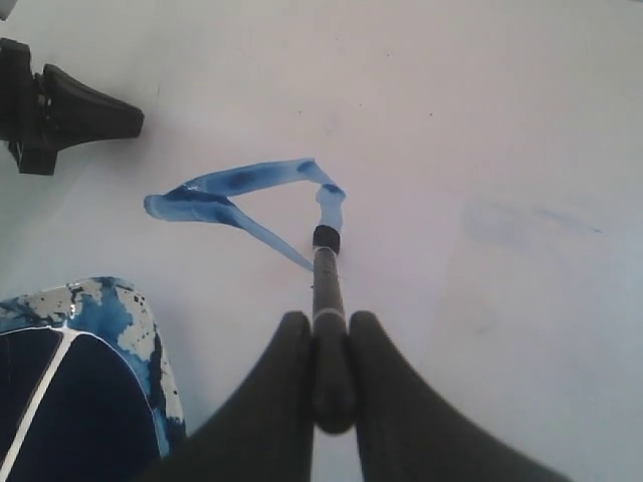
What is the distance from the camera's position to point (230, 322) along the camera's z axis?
1.175 ft

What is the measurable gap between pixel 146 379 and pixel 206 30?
0.32 meters

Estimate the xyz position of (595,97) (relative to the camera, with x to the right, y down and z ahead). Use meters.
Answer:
(0.244, -0.109, 0.444)

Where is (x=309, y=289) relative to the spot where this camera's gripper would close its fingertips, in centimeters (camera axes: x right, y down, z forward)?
(-0.9, 1.8, 24.9)

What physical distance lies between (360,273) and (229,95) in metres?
0.20

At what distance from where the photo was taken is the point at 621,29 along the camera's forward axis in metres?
0.48

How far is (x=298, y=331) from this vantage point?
4.17 inches

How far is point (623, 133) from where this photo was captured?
0.43 meters

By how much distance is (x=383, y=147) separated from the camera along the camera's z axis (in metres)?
0.42

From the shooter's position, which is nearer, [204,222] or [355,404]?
[355,404]

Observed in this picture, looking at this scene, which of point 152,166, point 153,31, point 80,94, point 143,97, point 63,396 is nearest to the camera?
point 63,396

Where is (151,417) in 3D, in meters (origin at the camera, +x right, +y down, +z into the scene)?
(-0.110, 0.128, 0.324)

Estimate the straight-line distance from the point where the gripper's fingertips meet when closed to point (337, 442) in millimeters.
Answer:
234

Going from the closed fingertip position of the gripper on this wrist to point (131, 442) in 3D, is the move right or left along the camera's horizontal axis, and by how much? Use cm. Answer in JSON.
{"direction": "left", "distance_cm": 12.2}

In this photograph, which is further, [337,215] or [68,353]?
[337,215]

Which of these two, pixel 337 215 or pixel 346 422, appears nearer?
pixel 346 422

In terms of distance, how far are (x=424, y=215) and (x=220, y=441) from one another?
341 mm

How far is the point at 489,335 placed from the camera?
35.5 cm

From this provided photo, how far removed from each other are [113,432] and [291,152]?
24.3 centimetres

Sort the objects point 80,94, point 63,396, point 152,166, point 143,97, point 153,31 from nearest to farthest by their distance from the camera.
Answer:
point 63,396, point 80,94, point 152,166, point 143,97, point 153,31

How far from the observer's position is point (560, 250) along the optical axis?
15.05 inches

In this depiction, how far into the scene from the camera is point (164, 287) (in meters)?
0.37

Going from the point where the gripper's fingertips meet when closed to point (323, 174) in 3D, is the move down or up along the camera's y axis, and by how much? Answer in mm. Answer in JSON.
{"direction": "up", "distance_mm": 72}

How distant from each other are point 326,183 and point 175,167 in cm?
12.6

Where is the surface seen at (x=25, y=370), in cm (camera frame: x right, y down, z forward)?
(-19.8, 10.1, 33.6)

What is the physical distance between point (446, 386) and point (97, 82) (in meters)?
0.39

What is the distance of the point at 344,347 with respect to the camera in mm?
109
